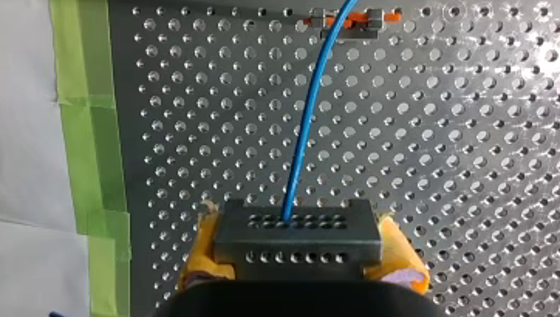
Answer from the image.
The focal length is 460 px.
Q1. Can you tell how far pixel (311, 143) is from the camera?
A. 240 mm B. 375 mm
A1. B

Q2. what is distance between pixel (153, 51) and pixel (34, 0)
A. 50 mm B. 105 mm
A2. B

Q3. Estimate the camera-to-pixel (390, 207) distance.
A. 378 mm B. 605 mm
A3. A

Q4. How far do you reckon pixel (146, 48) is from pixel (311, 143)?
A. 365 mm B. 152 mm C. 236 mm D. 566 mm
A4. B

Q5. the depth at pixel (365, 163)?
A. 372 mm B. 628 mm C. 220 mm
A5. A

